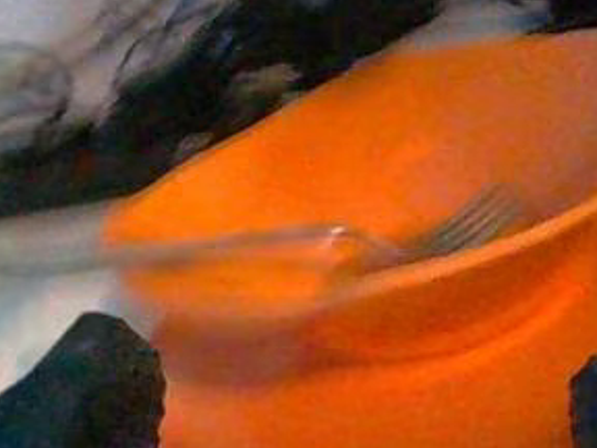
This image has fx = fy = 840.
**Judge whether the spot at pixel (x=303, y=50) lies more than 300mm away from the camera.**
Yep.

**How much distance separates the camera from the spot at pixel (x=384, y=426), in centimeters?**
It's roughly 23.5cm from the lens.

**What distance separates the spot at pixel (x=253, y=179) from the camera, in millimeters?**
I'd estimate 334mm.

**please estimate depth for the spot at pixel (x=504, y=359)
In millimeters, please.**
Roughly 241mm.

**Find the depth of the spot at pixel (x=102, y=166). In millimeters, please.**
That's 543mm.

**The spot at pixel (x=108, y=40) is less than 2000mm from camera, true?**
Yep.

